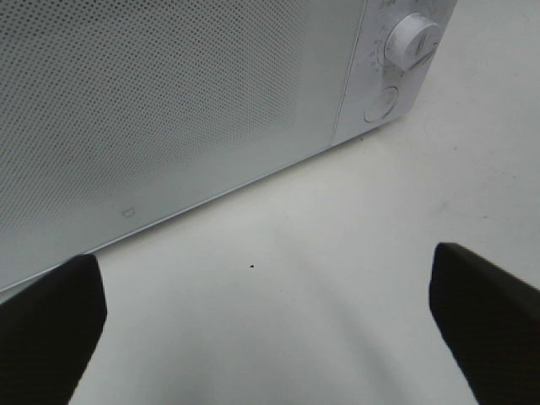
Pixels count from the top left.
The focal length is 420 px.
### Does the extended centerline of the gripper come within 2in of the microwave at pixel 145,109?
no

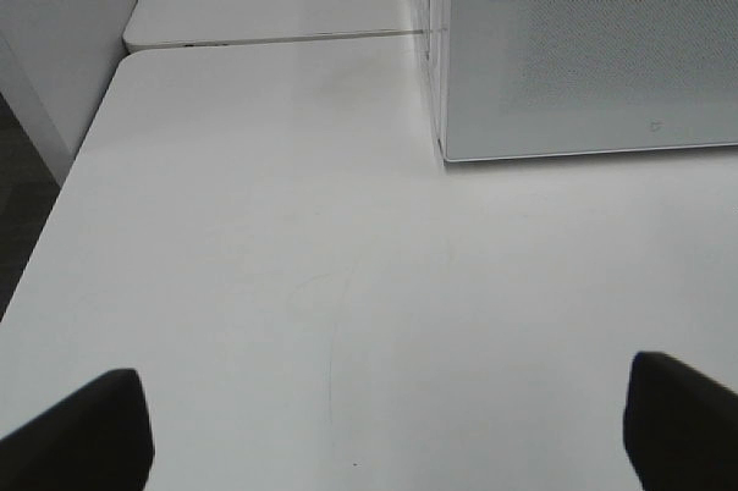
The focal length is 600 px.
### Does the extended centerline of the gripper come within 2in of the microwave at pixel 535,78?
no

